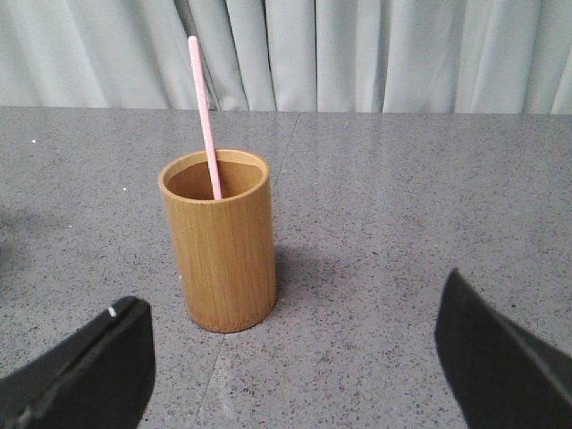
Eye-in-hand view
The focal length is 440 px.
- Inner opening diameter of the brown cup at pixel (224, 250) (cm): 7.5
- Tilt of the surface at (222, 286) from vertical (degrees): 0
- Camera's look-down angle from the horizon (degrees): 35
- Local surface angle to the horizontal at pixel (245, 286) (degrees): 90
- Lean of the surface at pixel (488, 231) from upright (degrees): 90
